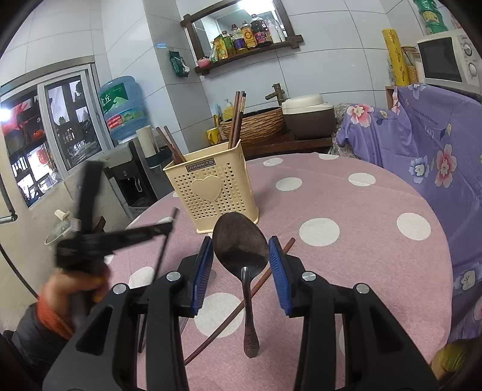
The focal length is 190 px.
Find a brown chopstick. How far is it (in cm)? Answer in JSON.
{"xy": [259, 282], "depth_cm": 23.1}
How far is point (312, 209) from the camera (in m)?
0.338
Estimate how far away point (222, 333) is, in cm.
17.5
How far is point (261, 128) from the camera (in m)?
0.842
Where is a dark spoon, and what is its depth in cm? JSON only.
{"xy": [241, 240], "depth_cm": 12.2}
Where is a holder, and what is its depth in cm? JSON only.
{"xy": [210, 186], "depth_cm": 31.8}
